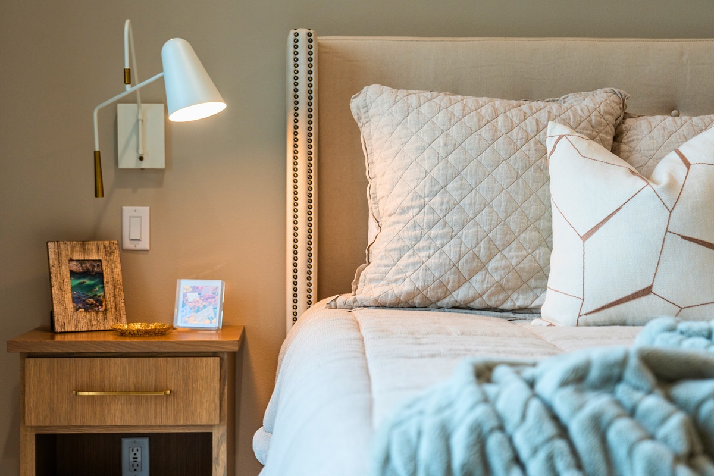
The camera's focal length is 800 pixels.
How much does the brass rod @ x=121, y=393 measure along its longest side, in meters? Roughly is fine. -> 0.2 m
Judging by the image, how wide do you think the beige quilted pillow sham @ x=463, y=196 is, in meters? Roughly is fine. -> 0.7 m
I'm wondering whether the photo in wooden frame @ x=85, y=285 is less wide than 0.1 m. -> no
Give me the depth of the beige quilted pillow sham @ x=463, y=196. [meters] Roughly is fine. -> 1.7 m
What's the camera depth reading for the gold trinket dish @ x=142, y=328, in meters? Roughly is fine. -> 1.9 m
